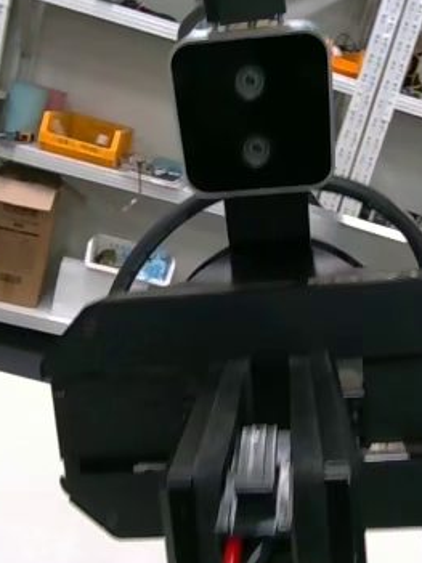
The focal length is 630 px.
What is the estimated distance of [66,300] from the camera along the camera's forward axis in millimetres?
2554

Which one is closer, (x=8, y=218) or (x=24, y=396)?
(x=24, y=396)

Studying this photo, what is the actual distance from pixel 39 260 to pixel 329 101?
94.94 inches

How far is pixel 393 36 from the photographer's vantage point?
2374 millimetres

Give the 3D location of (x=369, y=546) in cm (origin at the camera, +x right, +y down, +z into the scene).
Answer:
(19.4, 32.5, 74.2)

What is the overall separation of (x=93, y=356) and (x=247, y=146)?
0.072 m

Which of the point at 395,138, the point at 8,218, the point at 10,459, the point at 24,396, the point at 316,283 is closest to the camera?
the point at 316,283

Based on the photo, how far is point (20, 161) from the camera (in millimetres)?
2375

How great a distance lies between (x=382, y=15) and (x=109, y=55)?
1.086 metres

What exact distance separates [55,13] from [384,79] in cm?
132.1

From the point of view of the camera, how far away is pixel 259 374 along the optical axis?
16.9 cm

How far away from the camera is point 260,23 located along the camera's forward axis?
17.4 centimetres

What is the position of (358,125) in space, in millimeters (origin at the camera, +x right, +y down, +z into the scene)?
(579, -608, 2465)

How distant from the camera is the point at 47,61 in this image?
8.670ft

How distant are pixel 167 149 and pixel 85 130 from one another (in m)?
0.346

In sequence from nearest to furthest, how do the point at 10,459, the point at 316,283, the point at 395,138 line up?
the point at 316,283 < the point at 10,459 < the point at 395,138

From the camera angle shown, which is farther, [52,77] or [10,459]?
[52,77]

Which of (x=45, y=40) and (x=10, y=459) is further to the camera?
(x=45, y=40)

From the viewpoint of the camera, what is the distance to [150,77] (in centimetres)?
266.0

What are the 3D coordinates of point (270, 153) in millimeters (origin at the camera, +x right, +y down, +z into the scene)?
(17, -36, 177)

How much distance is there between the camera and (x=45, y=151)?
2.405m

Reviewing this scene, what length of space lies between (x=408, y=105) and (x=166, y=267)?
1.144 metres

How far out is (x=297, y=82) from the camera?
168 millimetres
